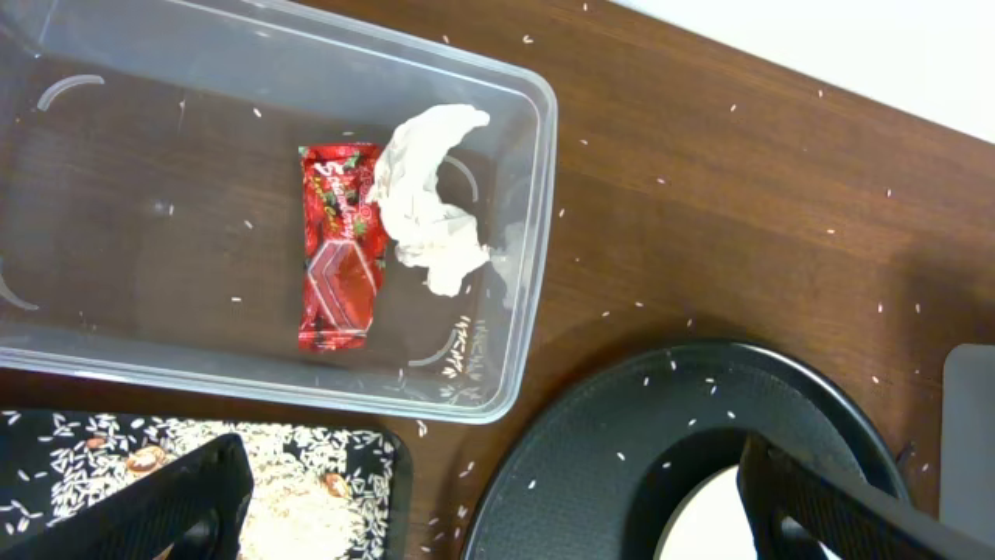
(1) Which edge of the image, right or left, is the gripper closer to than the red wrapper @ (344,227) is?
Solution: right
(2) If this photo were printed and then turned round through a full circle, which side would the round tray @ (647,427) be on, right or left?
Solution: right
